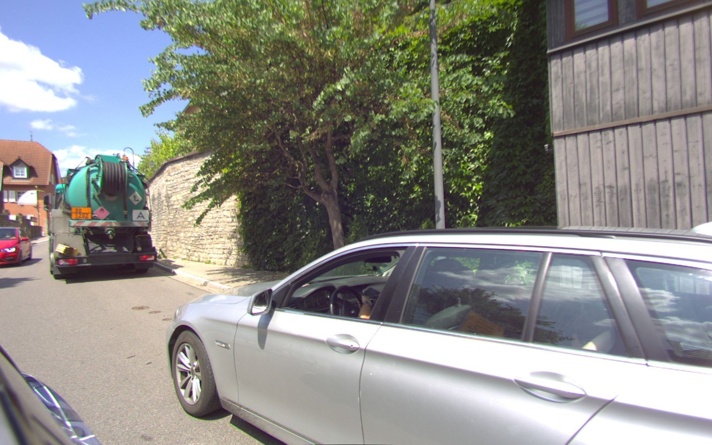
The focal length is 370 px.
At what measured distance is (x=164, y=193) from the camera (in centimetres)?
1571

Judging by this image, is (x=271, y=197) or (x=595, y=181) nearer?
(x=595, y=181)

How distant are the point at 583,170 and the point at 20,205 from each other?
5049cm

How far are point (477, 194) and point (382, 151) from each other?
2.43m

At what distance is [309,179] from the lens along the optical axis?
9.27m

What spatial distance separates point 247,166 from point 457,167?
237 inches

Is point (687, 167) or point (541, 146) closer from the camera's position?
point (687, 167)

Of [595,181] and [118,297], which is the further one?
[118,297]

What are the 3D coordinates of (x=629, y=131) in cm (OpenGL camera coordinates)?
(314, 99, -416)

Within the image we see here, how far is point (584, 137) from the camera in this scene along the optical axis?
4456 millimetres

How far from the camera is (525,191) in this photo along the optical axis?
646 centimetres

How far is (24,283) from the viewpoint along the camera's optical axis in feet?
32.0

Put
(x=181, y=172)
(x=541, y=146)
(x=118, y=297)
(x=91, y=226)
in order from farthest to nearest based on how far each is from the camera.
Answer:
(x=181, y=172), (x=91, y=226), (x=118, y=297), (x=541, y=146)

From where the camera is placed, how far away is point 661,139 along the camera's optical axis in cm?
399

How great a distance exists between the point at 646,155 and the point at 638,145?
0.13m

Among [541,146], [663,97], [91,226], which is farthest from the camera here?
[91,226]

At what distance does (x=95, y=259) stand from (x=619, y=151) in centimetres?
1084

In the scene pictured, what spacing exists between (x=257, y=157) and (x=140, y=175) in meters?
3.61

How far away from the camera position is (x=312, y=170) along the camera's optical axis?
9394 mm

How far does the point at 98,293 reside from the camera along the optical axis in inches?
323

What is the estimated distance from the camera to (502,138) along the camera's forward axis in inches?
270

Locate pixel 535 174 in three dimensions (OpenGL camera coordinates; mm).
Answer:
(3232, 801, -6469)

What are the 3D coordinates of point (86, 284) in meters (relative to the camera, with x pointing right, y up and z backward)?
(-6.83, -1.60, -9.56)
